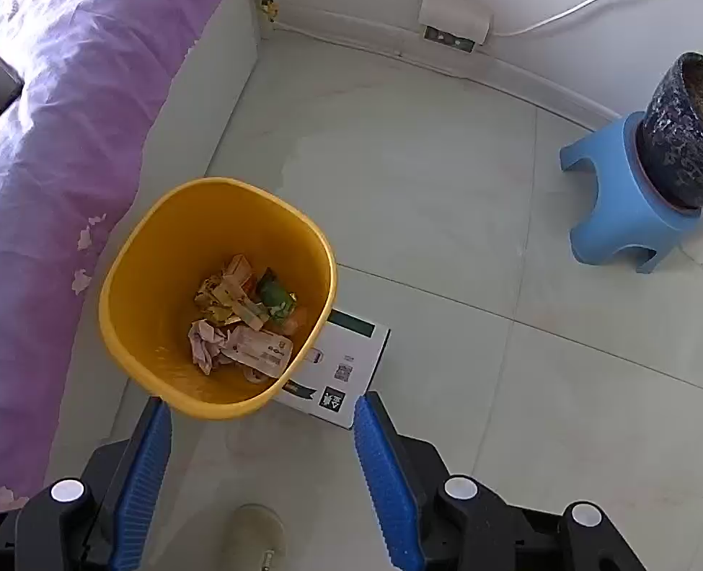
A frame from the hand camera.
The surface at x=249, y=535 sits 64 cm from the camera.
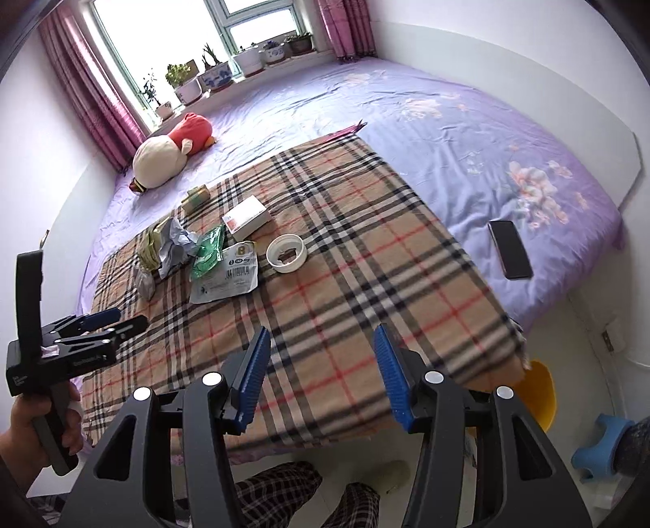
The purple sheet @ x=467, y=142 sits 65 cm from the camera.
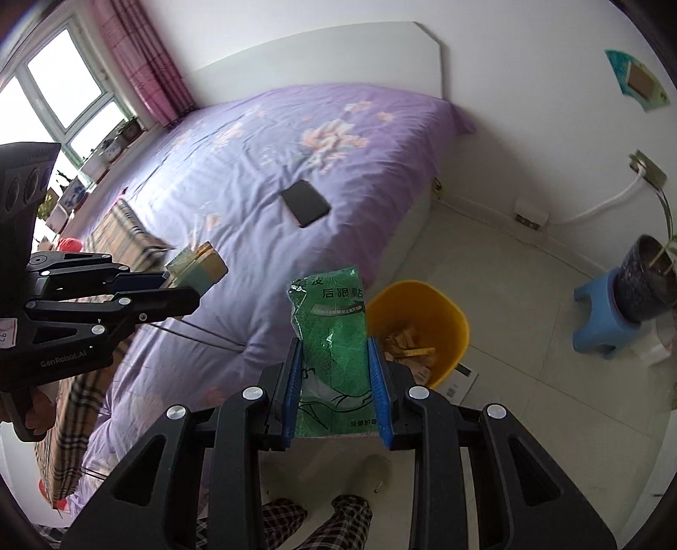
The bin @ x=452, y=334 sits 52 cm from the camera.
